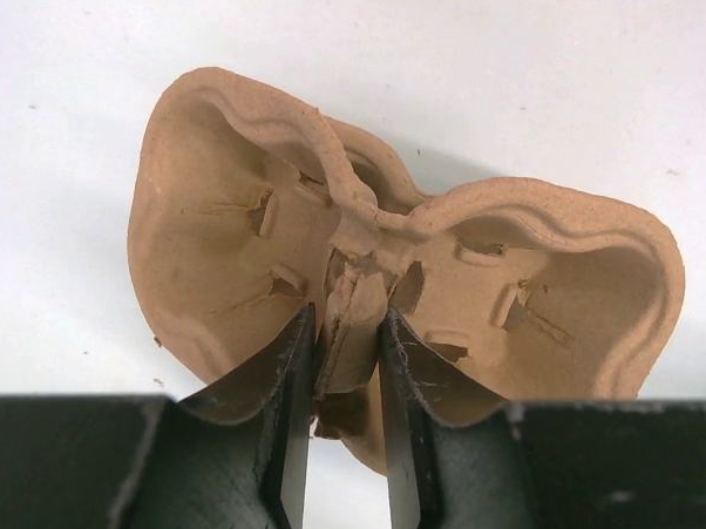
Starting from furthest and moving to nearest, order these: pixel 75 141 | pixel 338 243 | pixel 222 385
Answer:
1. pixel 75 141
2. pixel 338 243
3. pixel 222 385

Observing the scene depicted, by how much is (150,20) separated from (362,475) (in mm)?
306

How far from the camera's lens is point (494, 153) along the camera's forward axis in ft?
0.77

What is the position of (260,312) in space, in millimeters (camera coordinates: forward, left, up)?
(200, 40, -21)

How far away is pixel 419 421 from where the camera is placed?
70 mm

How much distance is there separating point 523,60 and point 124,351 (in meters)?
0.31

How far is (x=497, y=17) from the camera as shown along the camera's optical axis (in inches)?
8.60

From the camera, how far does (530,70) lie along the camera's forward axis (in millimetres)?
221

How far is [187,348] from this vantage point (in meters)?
0.18

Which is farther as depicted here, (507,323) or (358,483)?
(358,483)

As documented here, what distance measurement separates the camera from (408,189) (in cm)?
16.6

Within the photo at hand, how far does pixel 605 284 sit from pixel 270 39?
0.669 feet

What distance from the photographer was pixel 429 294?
197 mm

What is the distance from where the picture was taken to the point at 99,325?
31.9cm

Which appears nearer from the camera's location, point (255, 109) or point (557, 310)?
point (255, 109)

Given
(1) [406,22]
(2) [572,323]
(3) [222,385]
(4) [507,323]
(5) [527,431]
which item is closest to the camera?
(5) [527,431]

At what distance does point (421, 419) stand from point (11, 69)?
34.6cm

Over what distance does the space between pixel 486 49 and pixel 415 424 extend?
207 millimetres

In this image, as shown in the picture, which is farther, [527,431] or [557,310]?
[557,310]

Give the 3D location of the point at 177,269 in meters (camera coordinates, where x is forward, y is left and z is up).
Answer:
(0.194, 0.074, -0.002)

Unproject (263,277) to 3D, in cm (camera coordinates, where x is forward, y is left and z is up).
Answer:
(21.2, 4.1, -0.6)

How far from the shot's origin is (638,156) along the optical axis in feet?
0.72

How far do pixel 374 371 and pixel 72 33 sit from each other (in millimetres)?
273
